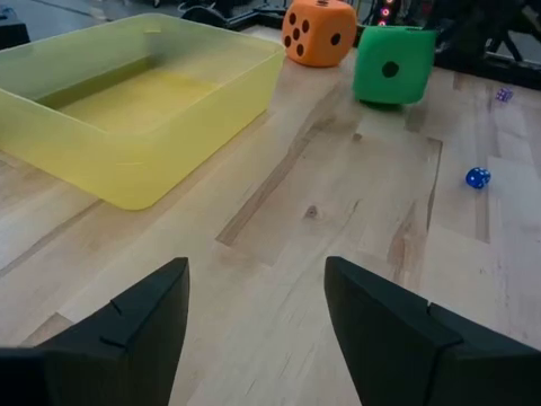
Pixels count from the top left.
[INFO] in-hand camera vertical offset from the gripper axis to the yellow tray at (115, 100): Up 28 mm
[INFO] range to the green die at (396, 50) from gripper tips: 385 mm
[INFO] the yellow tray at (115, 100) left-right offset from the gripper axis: Left 134 mm
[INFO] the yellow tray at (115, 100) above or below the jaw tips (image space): Above
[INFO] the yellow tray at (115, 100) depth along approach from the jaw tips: 316 mm
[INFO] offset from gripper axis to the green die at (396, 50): Right 173 mm, up 81 mm
